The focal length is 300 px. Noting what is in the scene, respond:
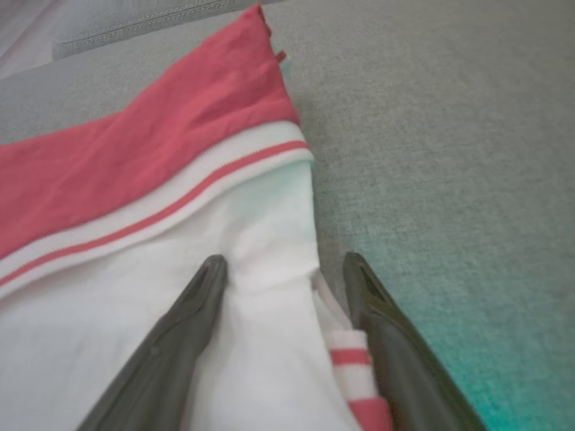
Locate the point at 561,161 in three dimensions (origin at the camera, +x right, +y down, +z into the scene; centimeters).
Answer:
(10.1, -2.0, 10.9)

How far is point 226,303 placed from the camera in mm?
91

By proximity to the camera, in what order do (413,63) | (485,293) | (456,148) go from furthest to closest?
(413,63)
(456,148)
(485,293)

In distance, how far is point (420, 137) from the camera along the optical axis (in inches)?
4.84

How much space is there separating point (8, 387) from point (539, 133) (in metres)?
0.212

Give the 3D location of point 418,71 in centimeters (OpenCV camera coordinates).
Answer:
(6.3, -6.9, 14.8)

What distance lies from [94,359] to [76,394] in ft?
0.035

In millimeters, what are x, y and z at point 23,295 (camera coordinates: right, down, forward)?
(-97, 29, 102)

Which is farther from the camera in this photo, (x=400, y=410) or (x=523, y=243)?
(x=523, y=243)

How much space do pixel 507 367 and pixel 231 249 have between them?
8.7 cm

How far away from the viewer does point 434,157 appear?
11.6 cm

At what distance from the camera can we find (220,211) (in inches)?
4.12

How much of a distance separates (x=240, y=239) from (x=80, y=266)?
61 millimetres

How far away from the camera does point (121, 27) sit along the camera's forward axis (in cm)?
38.9

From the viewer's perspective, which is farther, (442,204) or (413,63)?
(413,63)

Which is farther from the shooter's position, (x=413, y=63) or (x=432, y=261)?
(x=413, y=63)

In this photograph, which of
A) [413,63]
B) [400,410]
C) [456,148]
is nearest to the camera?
[400,410]

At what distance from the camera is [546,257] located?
0.090m

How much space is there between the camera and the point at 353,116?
13.5 centimetres

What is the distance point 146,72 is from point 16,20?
2.399 metres

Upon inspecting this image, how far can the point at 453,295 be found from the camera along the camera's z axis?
87 millimetres

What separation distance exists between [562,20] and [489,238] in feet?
0.528

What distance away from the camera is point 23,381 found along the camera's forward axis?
0.284ft
